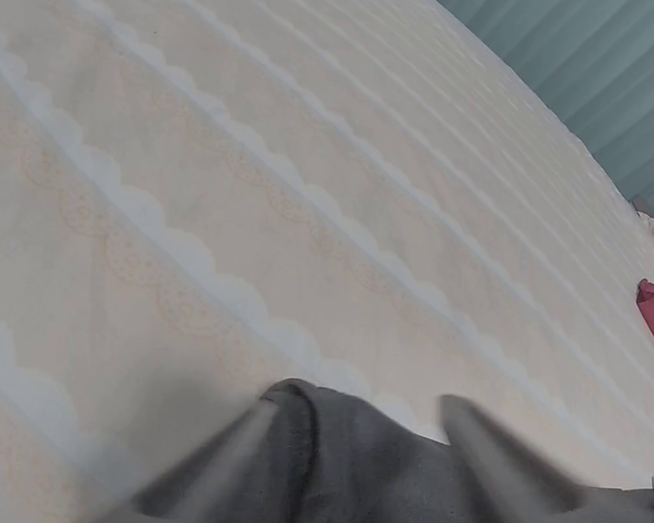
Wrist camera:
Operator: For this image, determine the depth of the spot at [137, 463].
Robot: 9.6 cm.
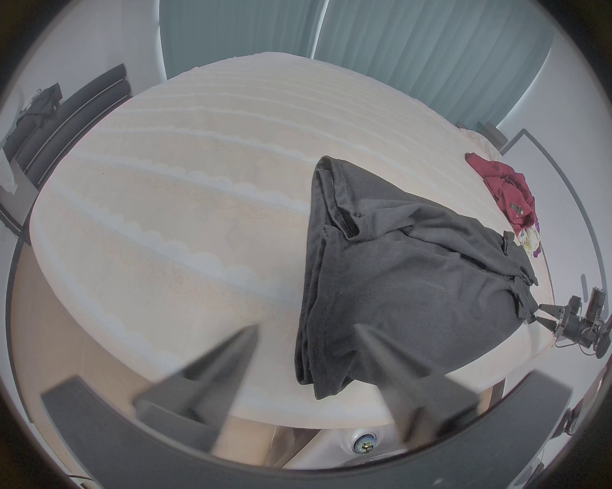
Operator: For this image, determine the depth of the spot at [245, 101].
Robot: 23.8 cm.
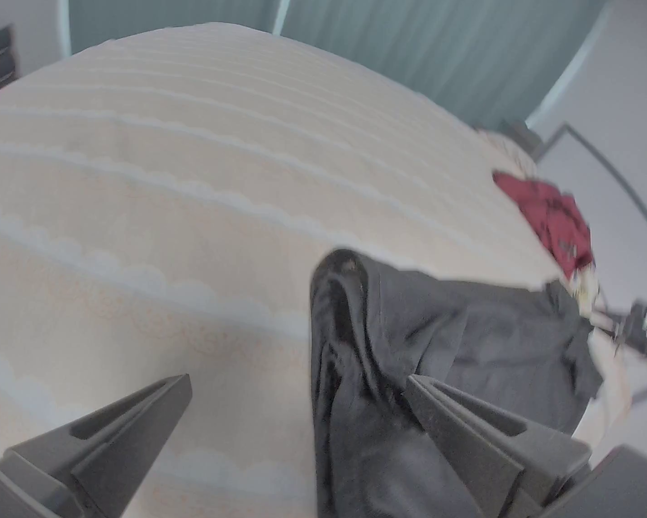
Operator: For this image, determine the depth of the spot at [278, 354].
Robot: 11.4 cm.
